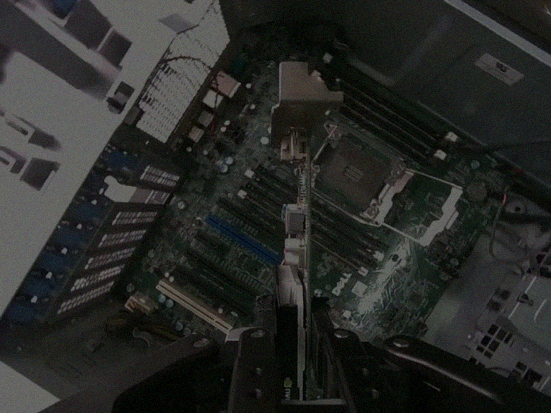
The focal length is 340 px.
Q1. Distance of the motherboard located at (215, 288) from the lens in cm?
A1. 34.9cm

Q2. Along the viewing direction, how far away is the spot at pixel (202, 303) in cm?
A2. 34.5cm

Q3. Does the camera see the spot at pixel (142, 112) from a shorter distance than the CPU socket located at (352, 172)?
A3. yes

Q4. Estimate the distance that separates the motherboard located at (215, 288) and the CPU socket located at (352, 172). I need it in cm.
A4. 18.4cm

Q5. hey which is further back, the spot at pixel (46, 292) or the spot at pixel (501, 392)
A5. the spot at pixel (46, 292)

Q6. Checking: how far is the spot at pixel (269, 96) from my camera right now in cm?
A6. 34.9cm

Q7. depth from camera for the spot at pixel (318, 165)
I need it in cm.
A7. 34.6cm

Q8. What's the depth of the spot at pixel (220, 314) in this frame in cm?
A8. 34.5cm

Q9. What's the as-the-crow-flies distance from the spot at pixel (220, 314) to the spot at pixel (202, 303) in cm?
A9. 2.2cm

